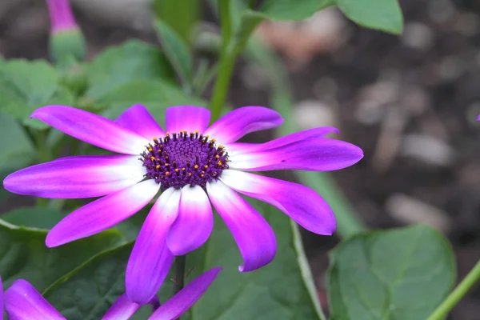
<question>Could you estimate how far the daisy-like flower at <182, 182> is from the camera? (in centimetres) No need to be exact.</question>
<answer>~16 cm.</answer>
<question>How long does the daisy-like flower at <182, 182> measure from end to end? (in centimetres) No need to be exact.</question>
<answer>~6 cm.</answer>
<question>How long is the purple and white petal at <301, 157>? (in centimetres) No need to be exact.</question>
<answer>~2 cm.</answer>
